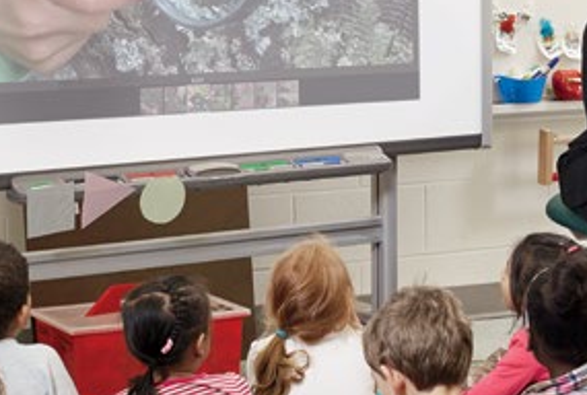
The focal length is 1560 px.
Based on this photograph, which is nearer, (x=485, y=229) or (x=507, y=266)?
(x=507, y=266)

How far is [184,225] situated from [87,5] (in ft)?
3.18

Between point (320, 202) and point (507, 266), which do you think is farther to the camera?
point (320, 202)

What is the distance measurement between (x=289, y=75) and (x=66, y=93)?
1.88ft

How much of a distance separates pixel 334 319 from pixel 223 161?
855 millimetres

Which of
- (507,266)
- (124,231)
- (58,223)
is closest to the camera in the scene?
(507,266)

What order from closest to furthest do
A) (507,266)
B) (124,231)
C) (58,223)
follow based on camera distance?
(507,266)
(58,223)
(124,231)

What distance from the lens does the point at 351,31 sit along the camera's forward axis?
4.05 m

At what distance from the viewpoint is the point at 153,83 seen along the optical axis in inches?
152

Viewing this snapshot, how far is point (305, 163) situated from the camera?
3972mm

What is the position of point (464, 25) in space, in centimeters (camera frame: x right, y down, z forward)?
(46, -47, 419)

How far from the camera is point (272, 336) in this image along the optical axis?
3252 millimetres

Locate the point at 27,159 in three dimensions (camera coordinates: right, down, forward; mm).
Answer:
(-623, -91, 3751)

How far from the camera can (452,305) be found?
2.51 m

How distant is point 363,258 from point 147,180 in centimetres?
127

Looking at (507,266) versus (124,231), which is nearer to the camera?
(507,266)

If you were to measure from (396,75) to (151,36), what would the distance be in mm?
685

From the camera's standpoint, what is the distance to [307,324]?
10.4 feet

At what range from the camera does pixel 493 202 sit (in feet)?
16.5

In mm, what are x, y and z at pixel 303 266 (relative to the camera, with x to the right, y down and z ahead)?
(22, 139, 3173)

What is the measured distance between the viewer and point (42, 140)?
3765mm

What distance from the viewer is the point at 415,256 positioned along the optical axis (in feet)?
16.3

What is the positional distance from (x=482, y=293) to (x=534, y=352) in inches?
95.6
